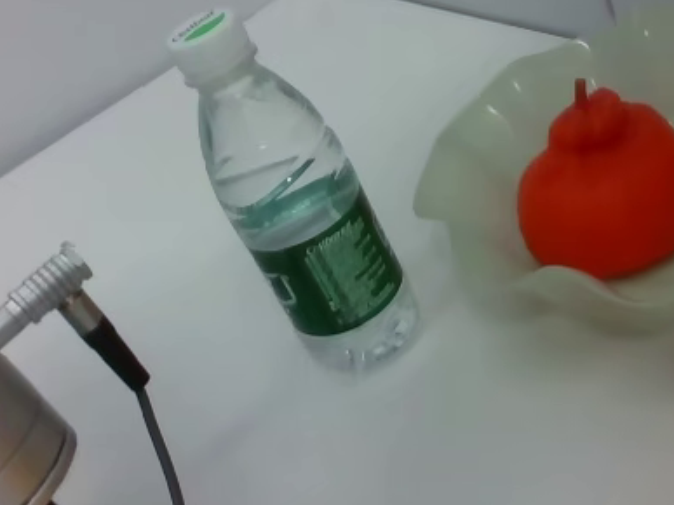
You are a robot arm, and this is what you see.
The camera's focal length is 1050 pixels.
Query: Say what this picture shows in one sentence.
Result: A clear plastic water bottle with a green label stands on a white surface beside a pale, wavy-edged bowl holding a red, rounded object, with a metal device and a dark cable at the lower left.
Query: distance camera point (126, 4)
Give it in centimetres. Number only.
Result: 88.6
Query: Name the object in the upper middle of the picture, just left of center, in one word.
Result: Bottle
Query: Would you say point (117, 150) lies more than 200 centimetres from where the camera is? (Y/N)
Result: N
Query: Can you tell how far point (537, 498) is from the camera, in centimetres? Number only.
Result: 39.7
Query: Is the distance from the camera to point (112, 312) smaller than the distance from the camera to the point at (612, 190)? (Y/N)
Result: N
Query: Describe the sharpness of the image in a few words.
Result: Slightly soft and blurry
